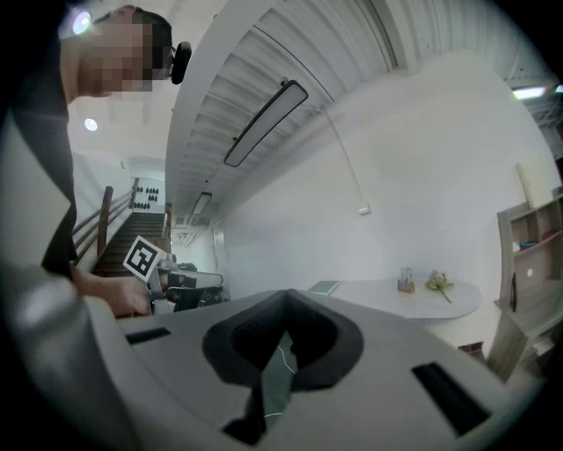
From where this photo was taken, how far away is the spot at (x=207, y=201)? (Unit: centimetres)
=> 261.8 cm, roughly.
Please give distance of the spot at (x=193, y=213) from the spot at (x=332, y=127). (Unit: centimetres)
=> Roughly 352.2 cm in a straight line.
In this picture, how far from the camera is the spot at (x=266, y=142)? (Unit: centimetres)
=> Estimated at 174.8 cm.
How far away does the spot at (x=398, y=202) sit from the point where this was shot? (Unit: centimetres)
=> 81.4 cm or so.
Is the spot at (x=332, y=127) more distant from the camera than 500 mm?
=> Yes
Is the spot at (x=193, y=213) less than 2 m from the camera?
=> No
